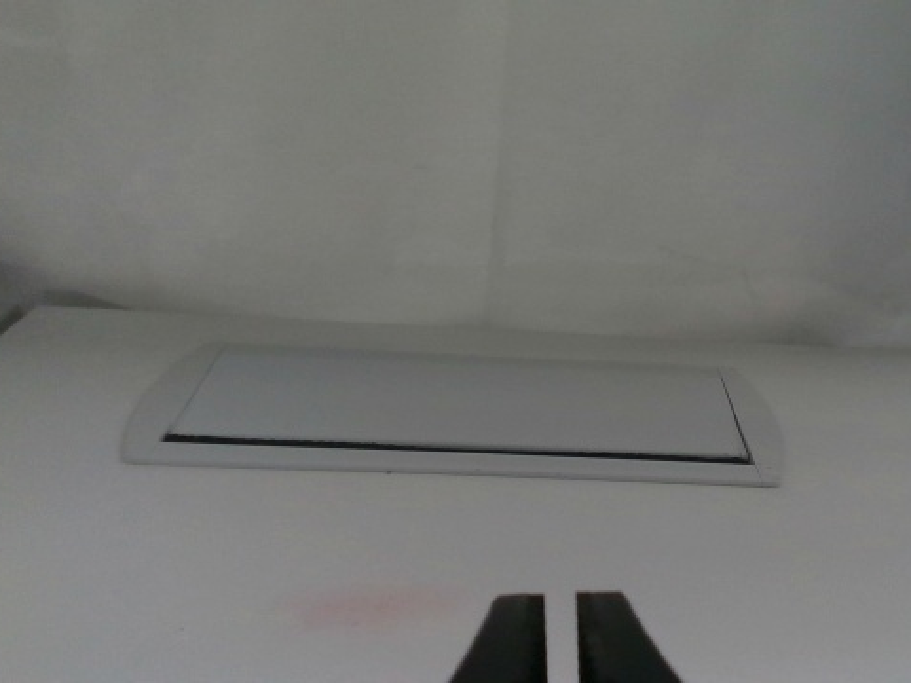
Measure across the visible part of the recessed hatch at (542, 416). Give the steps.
True span ≈ 34.4 cm
Edges: (141, 403), (774, 425)
Span in pixels = √((774 − 141)² + (425 − 403)²) = 633 px
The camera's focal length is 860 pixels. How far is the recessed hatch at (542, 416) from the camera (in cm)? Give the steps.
Depth = focal length × true span ÷ span in pixels = 860 × 34.4 ÷ 633 = 46.7 cm
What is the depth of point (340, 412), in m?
0.461
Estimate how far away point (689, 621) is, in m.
0.353
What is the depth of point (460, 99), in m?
0.488
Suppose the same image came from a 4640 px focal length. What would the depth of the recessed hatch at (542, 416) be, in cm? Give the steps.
Depth = focal length × true span ÷ span in pixels = 4640 × 34.4 ÷ 633 = 252.2 cm
